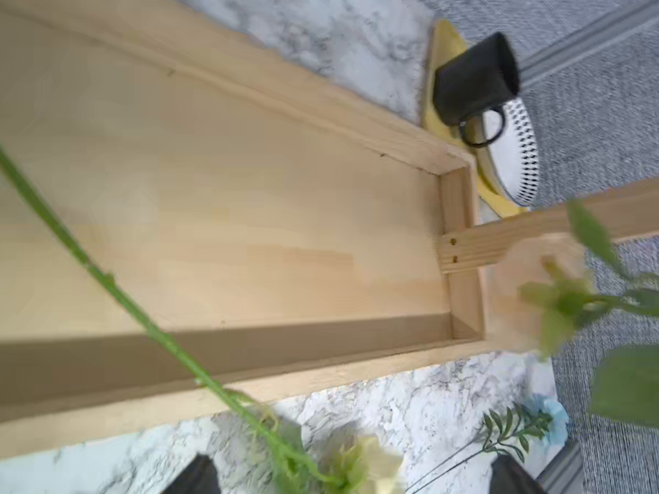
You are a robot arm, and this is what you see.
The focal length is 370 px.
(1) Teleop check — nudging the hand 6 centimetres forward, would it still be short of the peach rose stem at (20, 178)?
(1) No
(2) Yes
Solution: 2
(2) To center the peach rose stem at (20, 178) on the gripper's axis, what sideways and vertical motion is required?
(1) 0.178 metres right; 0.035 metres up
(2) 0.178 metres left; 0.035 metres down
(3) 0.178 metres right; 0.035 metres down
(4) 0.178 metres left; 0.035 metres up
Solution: 4
